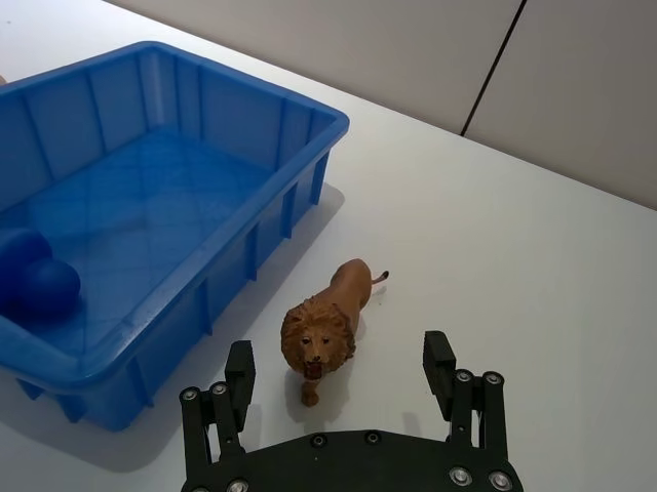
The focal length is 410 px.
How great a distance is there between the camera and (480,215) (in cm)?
36.3

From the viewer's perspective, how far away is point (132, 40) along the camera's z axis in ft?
1.567

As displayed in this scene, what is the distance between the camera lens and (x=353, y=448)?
0.110m

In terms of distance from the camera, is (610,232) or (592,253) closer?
(592,253)

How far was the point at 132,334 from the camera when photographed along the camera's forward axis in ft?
0.464

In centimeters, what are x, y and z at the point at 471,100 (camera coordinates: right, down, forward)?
(16.2, -16.3, 44.9)

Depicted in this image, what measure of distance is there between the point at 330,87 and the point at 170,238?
306 mm

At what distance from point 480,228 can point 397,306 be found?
0.432 feet

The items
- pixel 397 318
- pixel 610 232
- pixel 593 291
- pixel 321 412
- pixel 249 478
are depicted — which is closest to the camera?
pixel 249 478

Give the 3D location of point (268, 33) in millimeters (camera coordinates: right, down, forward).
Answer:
(-71, -261, 491)

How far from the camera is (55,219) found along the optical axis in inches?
10.29

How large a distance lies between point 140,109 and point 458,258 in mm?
282

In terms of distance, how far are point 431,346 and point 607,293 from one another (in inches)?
9.35

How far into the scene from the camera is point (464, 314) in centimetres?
27.4

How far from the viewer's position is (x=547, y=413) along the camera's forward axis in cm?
23.1

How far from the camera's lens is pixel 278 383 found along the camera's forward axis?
0.212m

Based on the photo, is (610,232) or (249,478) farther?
(610,232)

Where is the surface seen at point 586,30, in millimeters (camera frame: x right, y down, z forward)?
(241, -201, 371)

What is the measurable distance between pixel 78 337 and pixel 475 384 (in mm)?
194

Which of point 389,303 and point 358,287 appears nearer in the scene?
point 358,287

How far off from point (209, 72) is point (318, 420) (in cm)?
25.7

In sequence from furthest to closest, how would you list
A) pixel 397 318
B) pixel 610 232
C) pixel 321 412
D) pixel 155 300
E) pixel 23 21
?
pixel 23 21 → pixel 610 232 → pixel 397 318 → pixel 321 412 → pixel 155 300

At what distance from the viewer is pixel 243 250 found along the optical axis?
0.225 m
